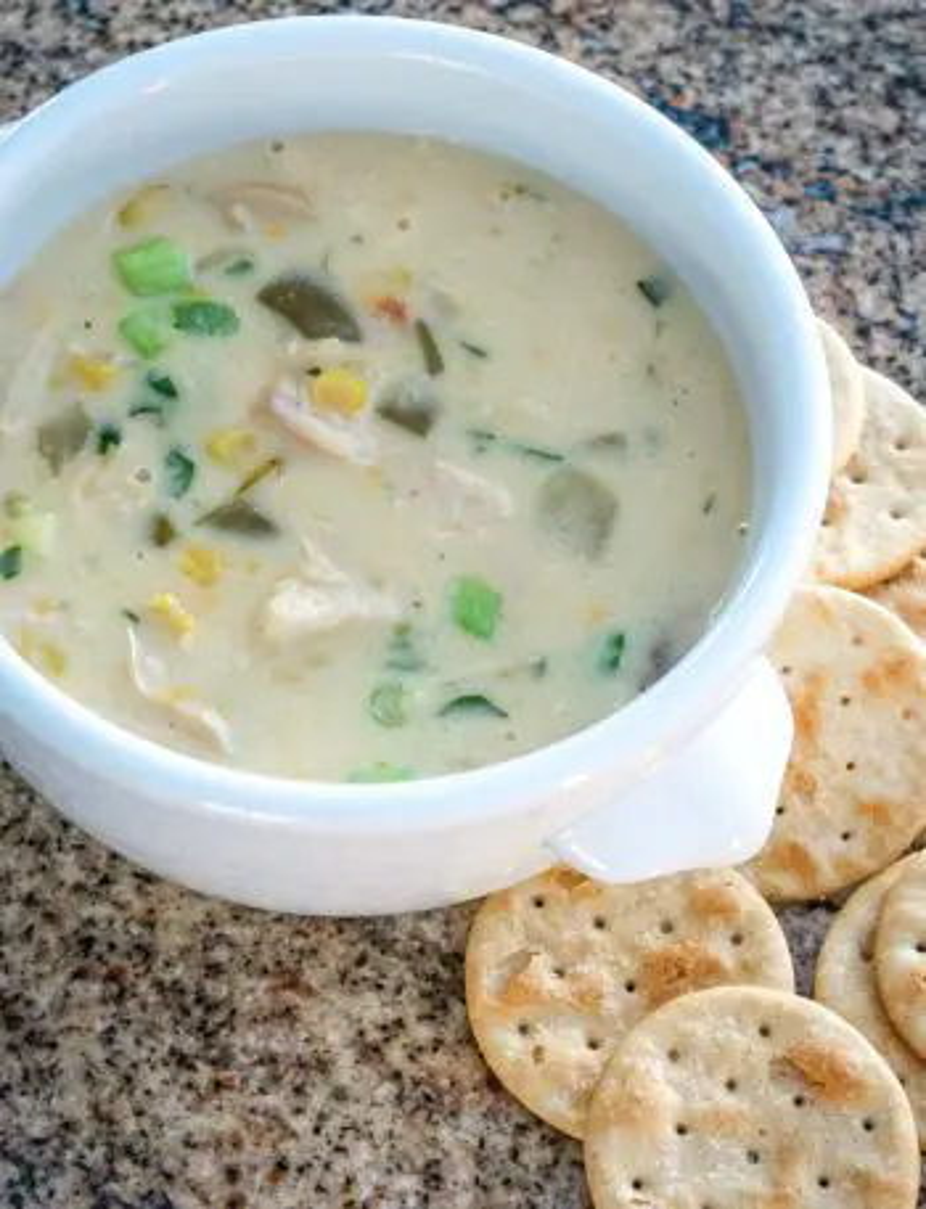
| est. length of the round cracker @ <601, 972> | 2 in. |
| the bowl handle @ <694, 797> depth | 22 in. |
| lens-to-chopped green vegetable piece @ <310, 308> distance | 23 in. |
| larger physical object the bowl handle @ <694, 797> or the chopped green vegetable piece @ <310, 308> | The bowl handle. |
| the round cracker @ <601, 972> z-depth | 23 in. |
